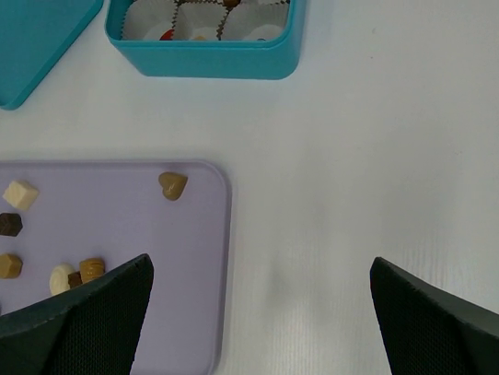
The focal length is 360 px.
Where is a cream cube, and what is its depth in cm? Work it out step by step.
Position in the image: (20, 193)
Edge pixels: (9, 186), (32, 203)
Size in pixels = sqrt((32 - 9)^2 + (203 - 186)^2) = 29 px
True size: about 2.9 cm
Distance from the camera = focal length * true size / size in pixels = 360 * 2.9 / 29 = 36.0 cm
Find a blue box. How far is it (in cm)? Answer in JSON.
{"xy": [261, 60], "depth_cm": 33.1}
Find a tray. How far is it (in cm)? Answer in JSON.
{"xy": [106, 211], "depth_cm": 37.6}
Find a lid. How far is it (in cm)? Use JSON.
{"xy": [20, 37], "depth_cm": 43.2}
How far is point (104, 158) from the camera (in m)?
0.388
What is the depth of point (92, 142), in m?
0.393
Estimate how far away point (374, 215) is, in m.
0.326
